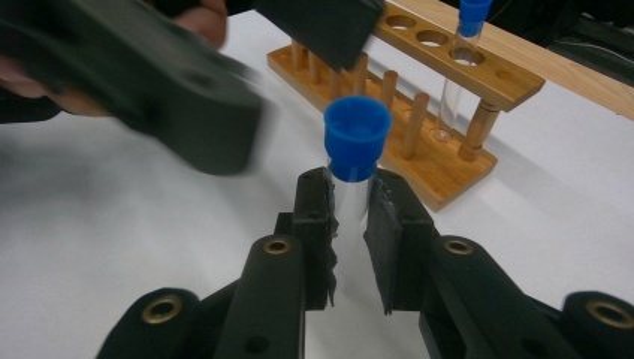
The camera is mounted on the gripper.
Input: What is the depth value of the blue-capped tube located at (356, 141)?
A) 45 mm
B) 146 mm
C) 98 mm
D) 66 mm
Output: D) 66 mm
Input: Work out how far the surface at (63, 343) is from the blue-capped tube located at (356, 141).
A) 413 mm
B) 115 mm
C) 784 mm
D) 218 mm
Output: D) 218 mm
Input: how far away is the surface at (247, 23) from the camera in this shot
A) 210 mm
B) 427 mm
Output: B) 427 mm
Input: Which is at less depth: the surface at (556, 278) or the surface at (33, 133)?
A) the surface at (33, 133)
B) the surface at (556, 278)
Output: B) the surface at (556, 278)
